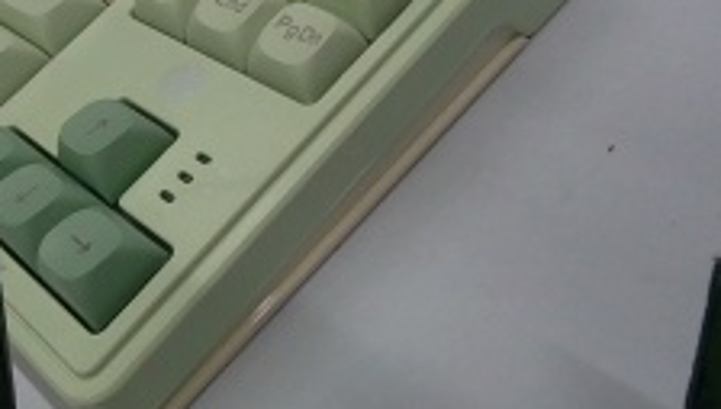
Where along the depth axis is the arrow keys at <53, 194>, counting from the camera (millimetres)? 121 millimetres
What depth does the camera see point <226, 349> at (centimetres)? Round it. 13 centimetres
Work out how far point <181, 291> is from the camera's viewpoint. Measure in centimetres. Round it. 12 centimetres
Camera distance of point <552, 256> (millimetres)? 135 millimetres
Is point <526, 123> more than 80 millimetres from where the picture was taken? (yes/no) yes
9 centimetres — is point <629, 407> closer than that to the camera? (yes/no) no
